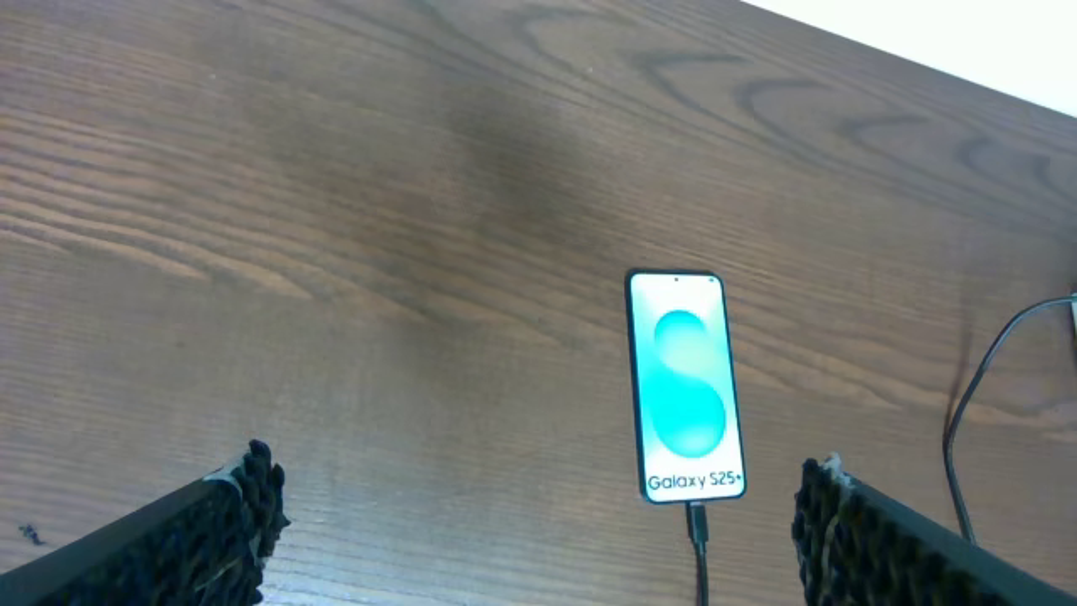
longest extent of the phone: 6.2 in.
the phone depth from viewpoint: 14.5 in.
